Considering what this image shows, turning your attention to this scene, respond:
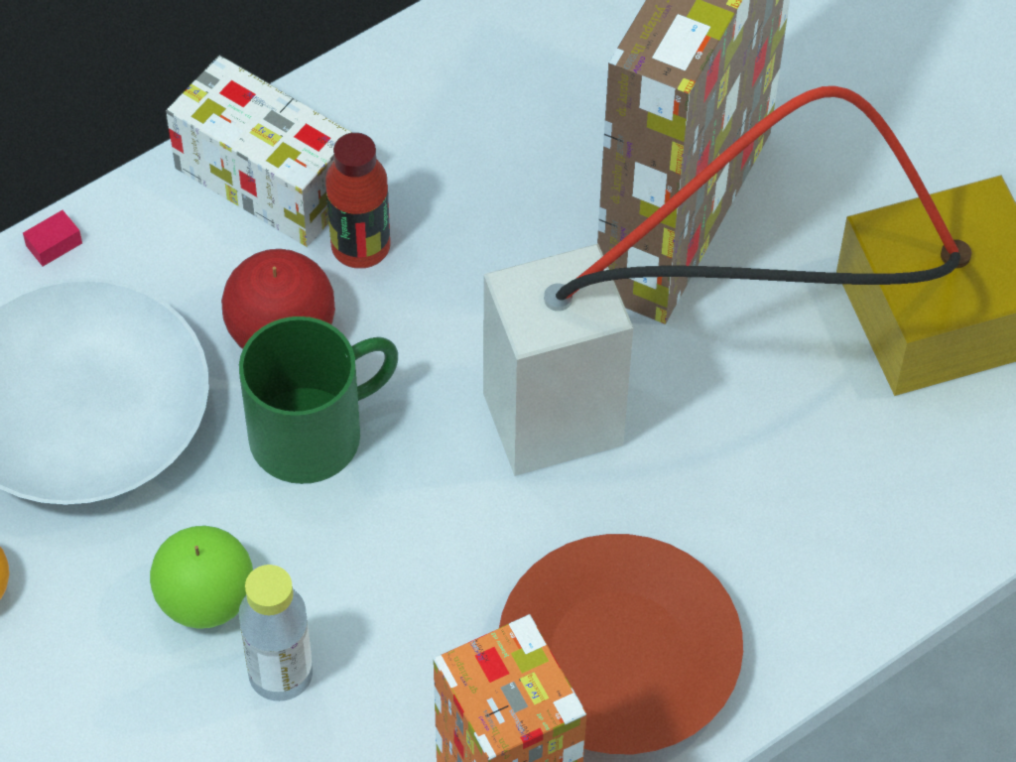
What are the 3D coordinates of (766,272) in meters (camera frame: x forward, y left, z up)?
(1.822, -0.166, 0.070)

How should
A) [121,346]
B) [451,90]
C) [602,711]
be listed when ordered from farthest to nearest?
[451,90]
[121,346]
[602,711]

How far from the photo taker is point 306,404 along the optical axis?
2034mm

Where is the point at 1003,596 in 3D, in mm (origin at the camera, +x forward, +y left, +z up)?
(1988, -347, -151)

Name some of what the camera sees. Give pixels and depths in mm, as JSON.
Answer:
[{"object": "mug", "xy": [305, 381], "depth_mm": 2034}]

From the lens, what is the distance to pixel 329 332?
1.966 meters

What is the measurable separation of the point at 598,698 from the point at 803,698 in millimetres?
138

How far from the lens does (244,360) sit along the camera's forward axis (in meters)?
1.950

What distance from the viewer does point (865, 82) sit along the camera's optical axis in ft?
7.203

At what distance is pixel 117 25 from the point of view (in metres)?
2.593

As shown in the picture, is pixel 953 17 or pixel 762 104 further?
pixel 953 17

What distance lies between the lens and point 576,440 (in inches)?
78.44

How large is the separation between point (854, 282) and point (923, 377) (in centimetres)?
21.7

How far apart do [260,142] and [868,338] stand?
18.31 inches

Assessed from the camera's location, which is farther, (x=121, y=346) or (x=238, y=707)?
(x=121, y=346)

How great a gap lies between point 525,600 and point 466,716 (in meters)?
0.250

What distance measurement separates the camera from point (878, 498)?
6.570 feet

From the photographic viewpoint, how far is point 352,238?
2068 millimetres
